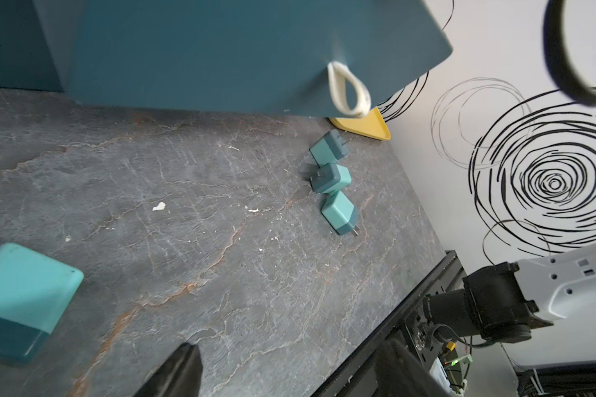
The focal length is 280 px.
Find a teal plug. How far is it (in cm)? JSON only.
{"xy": [341, 213], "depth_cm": 36.9}
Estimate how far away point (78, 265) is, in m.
0.176
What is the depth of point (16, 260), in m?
0.139
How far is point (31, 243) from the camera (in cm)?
16.5
